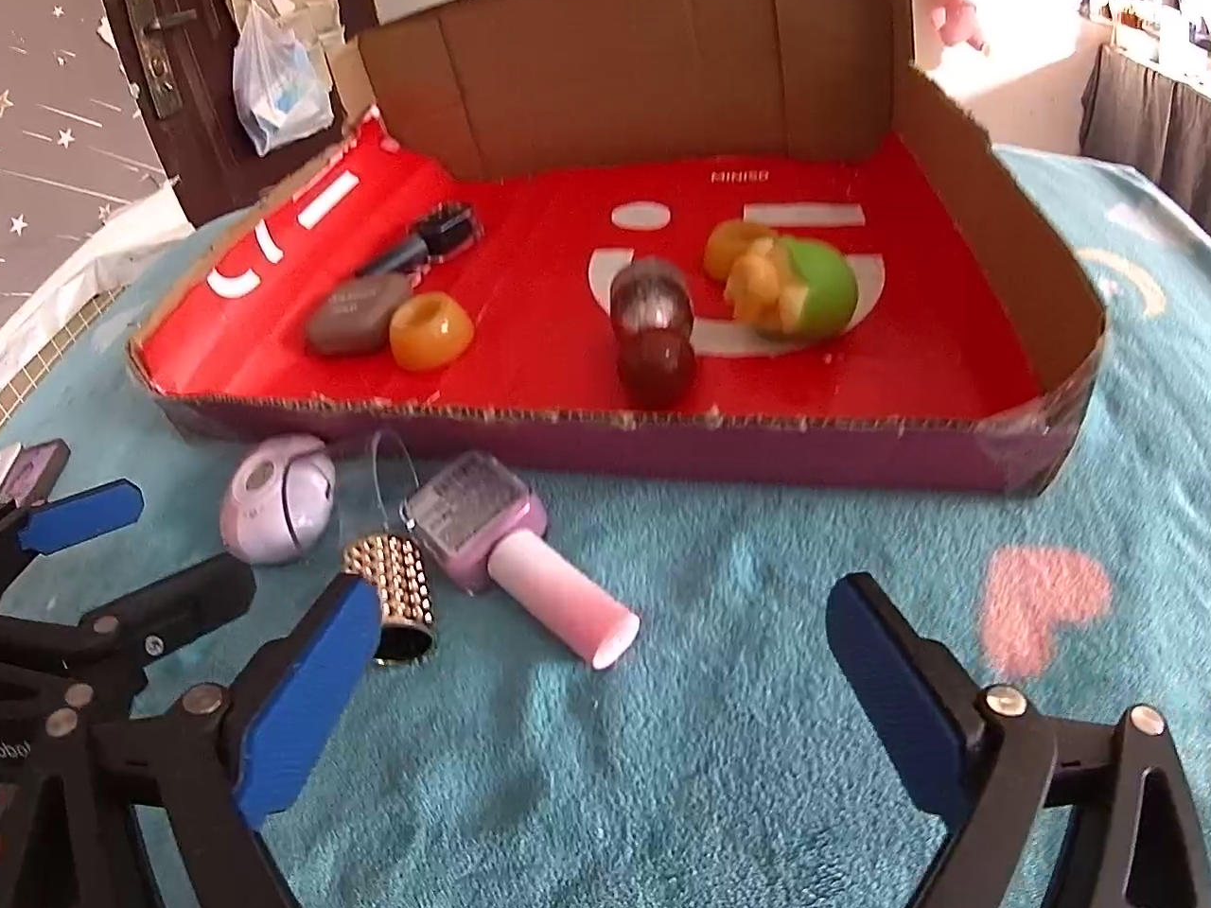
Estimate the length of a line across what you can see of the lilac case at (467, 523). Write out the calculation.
Actual span ≈ 3.4 cm
Endpoints: (431, 557), (519, 478)
Apparent span = sqrt((519 - 431)^2 + (557 - 478)^2) = 118 px
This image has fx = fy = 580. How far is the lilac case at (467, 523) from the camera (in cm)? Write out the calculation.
Distance = focal length * actual span / apparent span = 580 * 3.4 / 118 = 16.7 cm
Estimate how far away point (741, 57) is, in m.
0.289
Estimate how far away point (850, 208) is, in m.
0.279
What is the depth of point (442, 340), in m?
0.230
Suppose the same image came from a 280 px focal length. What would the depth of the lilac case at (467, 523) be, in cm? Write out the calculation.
Distance = focal length * actual span / apparent span = 280 * 3.4 / 118 = 8.1 cm
